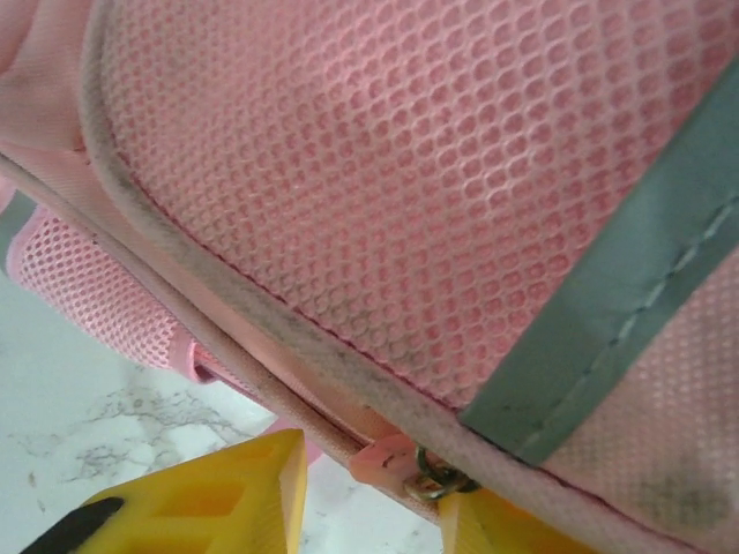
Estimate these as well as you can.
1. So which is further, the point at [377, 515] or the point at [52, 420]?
point at [52, 420]
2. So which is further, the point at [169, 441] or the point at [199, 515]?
point at [169, 441]
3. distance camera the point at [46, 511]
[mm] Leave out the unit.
231
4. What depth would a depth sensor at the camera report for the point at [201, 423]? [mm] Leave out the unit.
209
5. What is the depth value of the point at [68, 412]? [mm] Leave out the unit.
231
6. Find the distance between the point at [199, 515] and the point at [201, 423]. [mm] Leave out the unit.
154
